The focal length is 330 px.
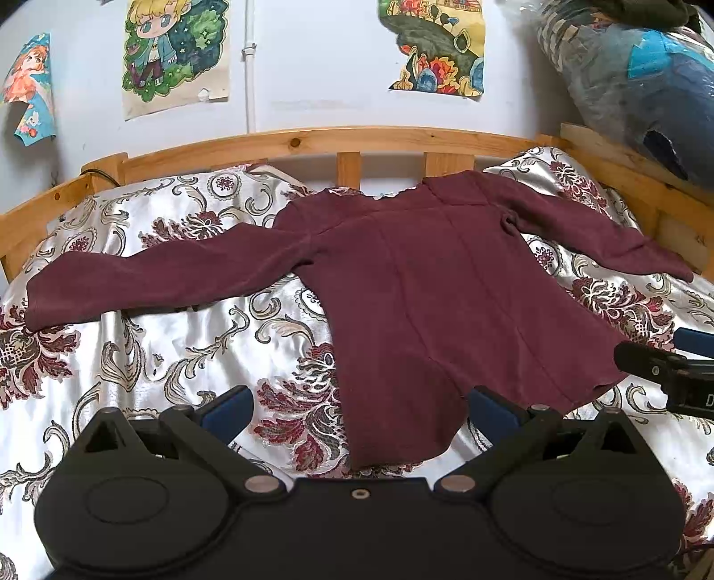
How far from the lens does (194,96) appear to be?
54.9 cm

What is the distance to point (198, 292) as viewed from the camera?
15.15 inches

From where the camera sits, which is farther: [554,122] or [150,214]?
[554,122]

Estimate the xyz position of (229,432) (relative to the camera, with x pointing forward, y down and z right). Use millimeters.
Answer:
(114, 47, -50)

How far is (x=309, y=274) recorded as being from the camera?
1.512 ft

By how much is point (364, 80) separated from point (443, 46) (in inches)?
8.43

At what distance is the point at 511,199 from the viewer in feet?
1.756

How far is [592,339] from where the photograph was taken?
34.0cm

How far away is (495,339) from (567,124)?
708mm

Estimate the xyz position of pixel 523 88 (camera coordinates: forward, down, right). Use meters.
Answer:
(0.651, -0.570, 0.418)

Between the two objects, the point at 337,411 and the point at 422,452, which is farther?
the point at 337,411

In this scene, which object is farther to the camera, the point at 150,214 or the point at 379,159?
the point at 379,159

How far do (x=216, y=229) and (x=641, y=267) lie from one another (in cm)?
70.9

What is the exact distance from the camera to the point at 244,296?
1.415 feet

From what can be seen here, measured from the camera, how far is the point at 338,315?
0.398m

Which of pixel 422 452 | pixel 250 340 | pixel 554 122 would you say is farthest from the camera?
pixel 554 122

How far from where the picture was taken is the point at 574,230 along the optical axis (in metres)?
0.459

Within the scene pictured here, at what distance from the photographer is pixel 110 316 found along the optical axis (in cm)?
28.5

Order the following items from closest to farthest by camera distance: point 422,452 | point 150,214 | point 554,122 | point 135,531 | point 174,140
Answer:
point 135,531 → point 422,452 → point 150,214 → point 174,140 → point 554,122

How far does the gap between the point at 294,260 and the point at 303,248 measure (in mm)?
24

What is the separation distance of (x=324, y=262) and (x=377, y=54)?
51.3 cm

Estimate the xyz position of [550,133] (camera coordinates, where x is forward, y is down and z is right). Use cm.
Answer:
(72.2, -48.2, 52.1)

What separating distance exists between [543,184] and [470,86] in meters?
0.326
